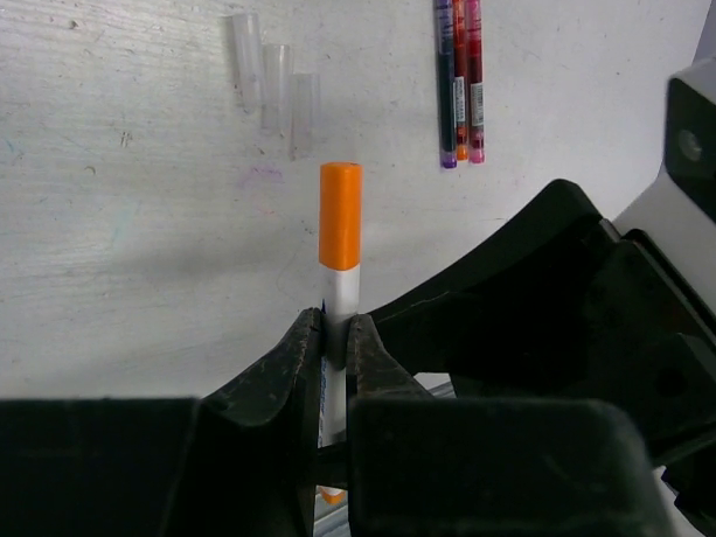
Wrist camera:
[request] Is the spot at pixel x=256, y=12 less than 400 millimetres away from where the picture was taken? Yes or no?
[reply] yes
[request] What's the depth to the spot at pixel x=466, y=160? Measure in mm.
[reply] 349
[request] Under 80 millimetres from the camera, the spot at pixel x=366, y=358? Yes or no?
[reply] no
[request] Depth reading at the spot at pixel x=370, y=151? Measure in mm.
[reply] 288
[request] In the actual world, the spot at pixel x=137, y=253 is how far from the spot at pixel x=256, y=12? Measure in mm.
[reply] 128
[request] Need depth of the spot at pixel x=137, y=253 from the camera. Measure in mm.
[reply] 217
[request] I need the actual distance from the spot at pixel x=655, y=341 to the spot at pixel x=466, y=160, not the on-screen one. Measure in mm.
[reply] 240
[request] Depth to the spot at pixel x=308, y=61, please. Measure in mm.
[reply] 243
